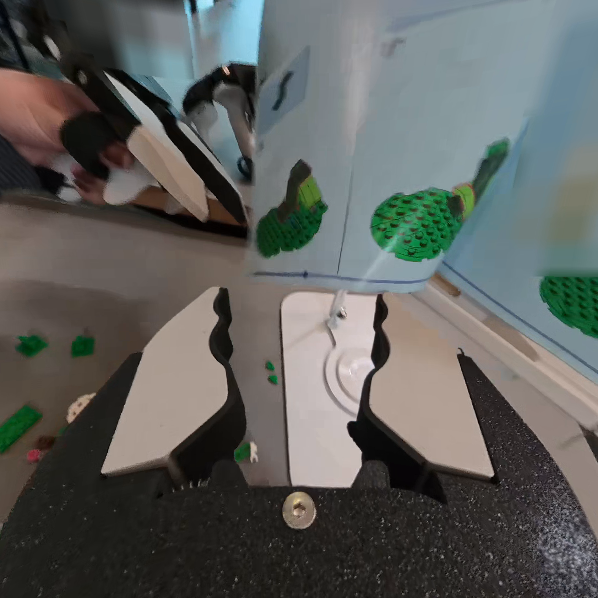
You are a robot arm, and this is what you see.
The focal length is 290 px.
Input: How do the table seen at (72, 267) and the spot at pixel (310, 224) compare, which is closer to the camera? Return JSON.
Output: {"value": "spot at pixel (310, 224)"}
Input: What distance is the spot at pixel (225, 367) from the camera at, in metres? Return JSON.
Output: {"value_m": 0.089}
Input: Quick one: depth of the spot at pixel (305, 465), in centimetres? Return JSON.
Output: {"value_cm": 23.6}
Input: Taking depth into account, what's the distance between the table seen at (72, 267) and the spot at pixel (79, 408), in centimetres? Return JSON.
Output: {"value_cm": 17.0}
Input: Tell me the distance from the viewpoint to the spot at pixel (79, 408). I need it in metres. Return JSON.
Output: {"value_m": 0.233}
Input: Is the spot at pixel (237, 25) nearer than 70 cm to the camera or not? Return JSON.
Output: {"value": false}
